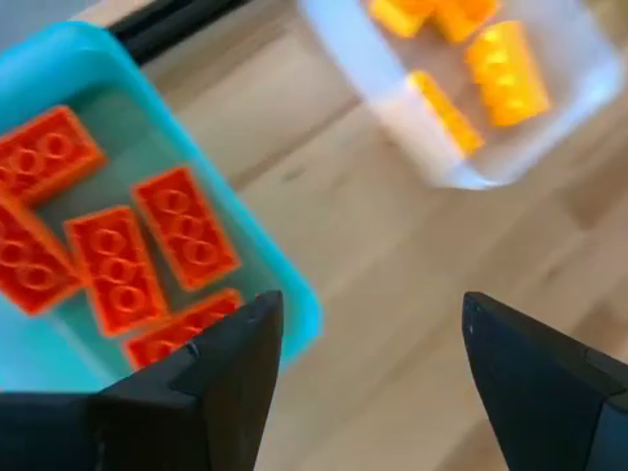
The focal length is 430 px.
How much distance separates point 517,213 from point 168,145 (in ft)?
0.79

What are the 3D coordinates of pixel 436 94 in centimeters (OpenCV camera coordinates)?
(7.9, -9.0, 26.7)

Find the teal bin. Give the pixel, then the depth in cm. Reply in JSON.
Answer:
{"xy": [274, 274], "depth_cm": 26.3}

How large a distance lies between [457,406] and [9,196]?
11.39 inches

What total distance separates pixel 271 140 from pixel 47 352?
0.580 ft

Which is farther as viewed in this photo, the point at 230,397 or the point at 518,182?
the point at 518,182

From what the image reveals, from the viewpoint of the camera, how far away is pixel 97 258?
0.746ft

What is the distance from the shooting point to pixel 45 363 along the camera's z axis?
0.24 m

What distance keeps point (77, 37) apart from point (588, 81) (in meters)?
0.29

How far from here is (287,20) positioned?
0.28 m

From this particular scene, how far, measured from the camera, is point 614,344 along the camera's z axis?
0.998ft

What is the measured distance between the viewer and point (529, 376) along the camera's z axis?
0.07 m

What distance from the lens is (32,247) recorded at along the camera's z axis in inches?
8.58

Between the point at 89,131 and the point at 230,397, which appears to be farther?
the point at 89,131

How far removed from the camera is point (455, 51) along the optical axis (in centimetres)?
29.5

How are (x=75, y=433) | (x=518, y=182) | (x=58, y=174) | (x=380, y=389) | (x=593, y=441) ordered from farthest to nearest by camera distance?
(x=518, y=182)
(x=380, y=389)
(x=58, y=174)
(x=593, y=441)
(x=75, y=433)

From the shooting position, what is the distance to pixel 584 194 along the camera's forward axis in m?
0.31

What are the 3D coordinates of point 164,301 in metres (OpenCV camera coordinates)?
(-0.086, 0.038, 0.250)
